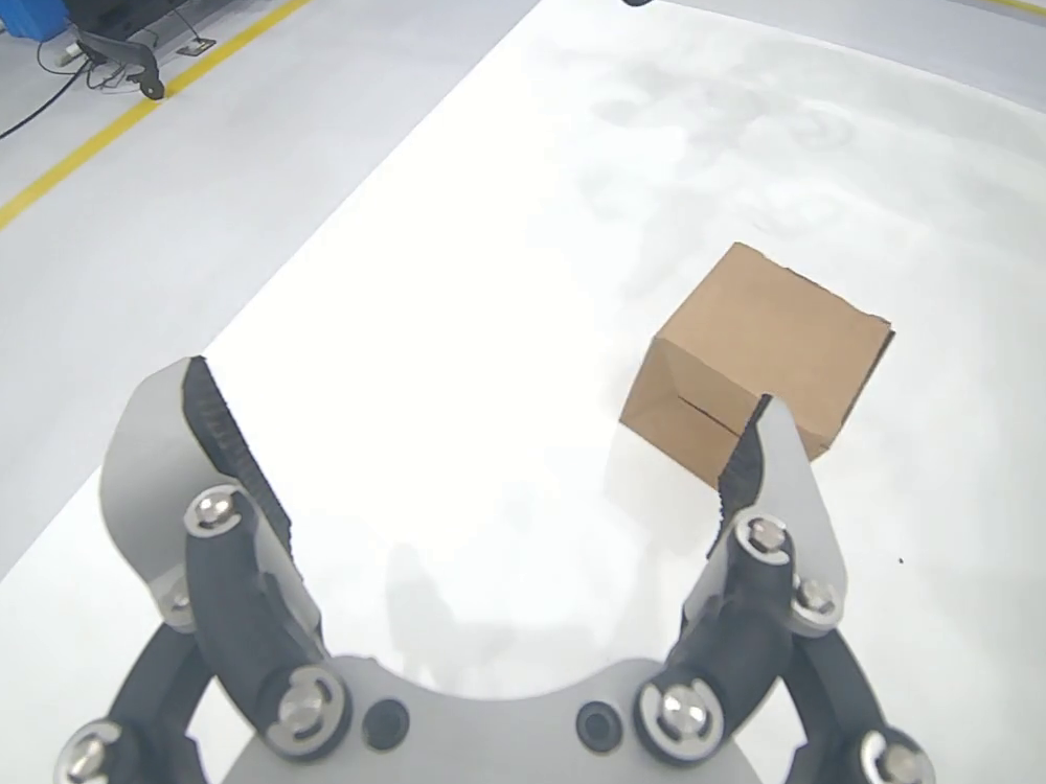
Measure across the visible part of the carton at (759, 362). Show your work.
Physical size ~ 11.0 cm
Opposite edges: (696, 475), (807, 279)
Apparent size = sqrt((807 - 696)**2 + (475 - 279)**2) = 225 px
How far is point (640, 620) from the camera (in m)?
0.227
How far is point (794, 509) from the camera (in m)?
0.090
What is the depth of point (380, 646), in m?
0.219
